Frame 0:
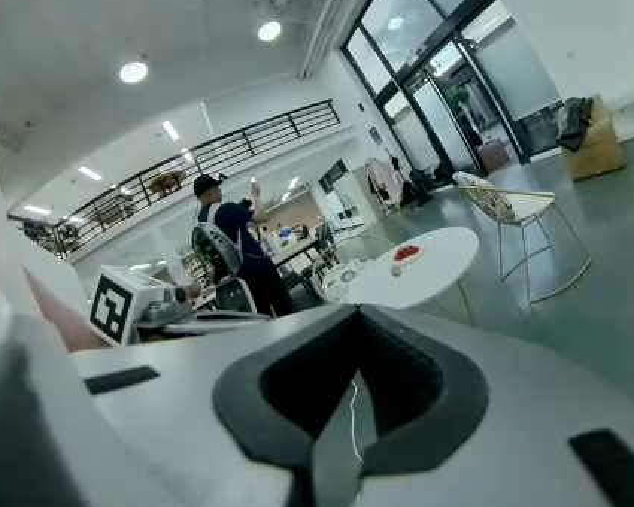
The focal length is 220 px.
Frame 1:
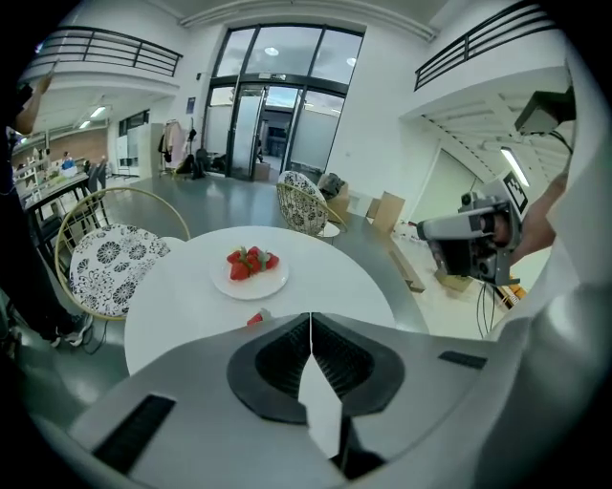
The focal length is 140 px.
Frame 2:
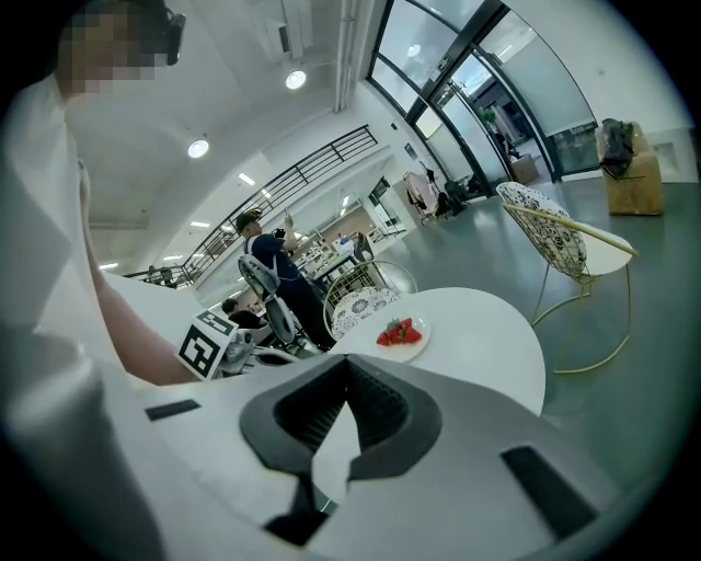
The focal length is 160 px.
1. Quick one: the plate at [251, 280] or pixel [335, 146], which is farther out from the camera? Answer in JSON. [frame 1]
{"result": "pixel [335, 146]"}
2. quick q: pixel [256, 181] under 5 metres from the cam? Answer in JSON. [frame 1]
{"result": true}
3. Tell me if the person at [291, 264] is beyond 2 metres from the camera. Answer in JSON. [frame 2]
{"result": false}
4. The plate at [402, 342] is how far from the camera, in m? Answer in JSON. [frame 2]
{"result_m": 0.33}
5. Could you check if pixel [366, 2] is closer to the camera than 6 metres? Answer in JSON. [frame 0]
{"result": true}
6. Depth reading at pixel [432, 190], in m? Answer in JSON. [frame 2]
{"result_m": 3.44}
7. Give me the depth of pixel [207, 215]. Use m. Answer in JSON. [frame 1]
{"result_m": 1.95}
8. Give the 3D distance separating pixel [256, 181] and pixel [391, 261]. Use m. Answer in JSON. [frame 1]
{"result_m": 3.67}
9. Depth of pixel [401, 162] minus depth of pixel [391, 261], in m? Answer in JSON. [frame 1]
{"result_m": 0.78}
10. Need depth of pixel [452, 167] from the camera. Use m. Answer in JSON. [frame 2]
{"result_m": 3.19}
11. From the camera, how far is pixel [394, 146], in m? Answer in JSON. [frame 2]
{"result_m": 3.91}
